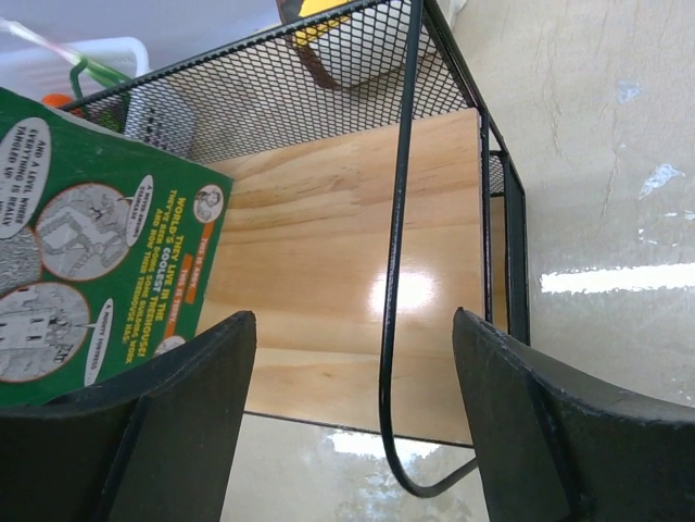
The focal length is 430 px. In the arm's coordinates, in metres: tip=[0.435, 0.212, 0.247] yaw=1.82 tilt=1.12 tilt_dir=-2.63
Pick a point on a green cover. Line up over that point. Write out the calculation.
Green cover: at (112, 220)
Where the gripper would land: (413, 325)
Offset right in the image ≈ -0.113 m
Offset up in the image ≈ 0.046 m
Image right, in the arm's axes = (cos(yaw), sin(yaw)) = (cos(1.82), sin(1.82)) = (-0.247, 0.969)
Image up, in the arm's axes = (-sin(yaw), cos(yaw)) = (-0.969, -0.247)
Move = offset right * image right + offset up * image up = -0.113 * (-0.247, 0.969) + 0.046 * (-0.969, -0.247) = (-0.017, -0.121) m
Target = tip + move = (0.435, 0.212) + (-0.017, -0.121) = (0.418, 0.091) m
Distance to move = sqrt((-0.017)^2 + (-0.121)^2) = 0.122 m
Lined up already (within 0.02 m)? 0.122 >= 0.02, so no
